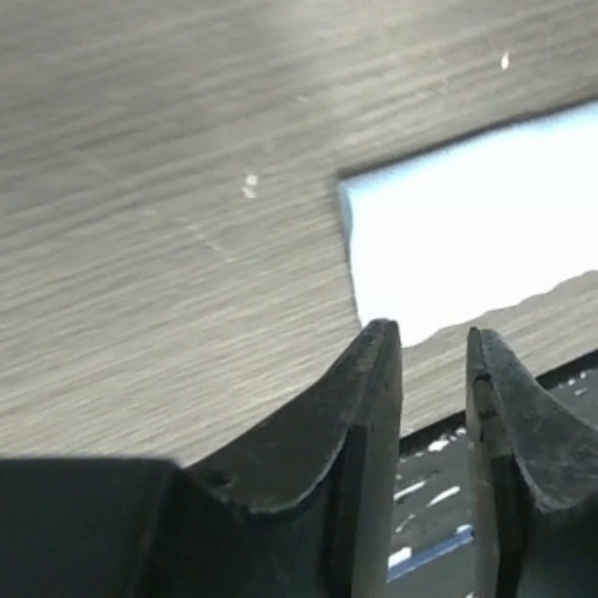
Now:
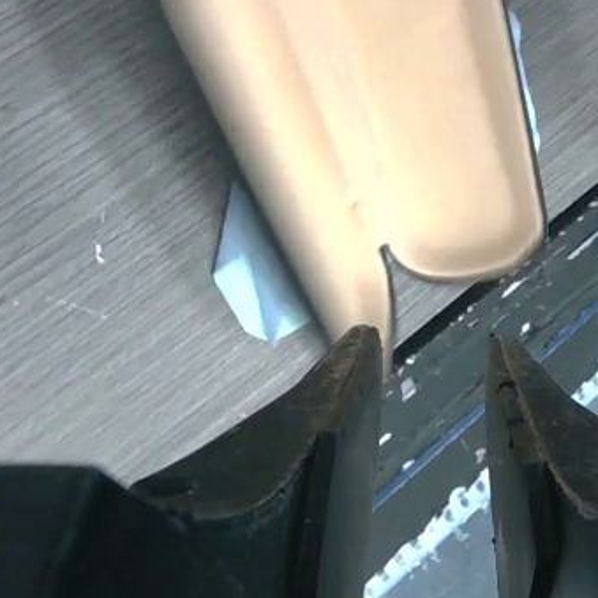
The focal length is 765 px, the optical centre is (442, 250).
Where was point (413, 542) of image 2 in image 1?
out of view
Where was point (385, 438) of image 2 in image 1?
[446, 491]
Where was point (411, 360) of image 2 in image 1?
hidden
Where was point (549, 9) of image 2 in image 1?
out of view
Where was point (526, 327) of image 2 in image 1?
out of view
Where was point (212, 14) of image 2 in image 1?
moved
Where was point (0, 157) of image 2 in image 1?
[194, 43]
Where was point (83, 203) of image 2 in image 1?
[256, 124]
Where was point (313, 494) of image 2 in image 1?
on the gripper
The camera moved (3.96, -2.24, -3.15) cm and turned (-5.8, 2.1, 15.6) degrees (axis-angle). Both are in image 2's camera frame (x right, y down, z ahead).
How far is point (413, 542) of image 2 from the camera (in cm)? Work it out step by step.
Same point in image 1: out of view, so can't triangulate
Depth ≈ 38.8 cm
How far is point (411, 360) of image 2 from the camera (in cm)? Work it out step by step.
Same point in image 1: hidden, so can't triangulate
Depth ≈ 33.1 cm
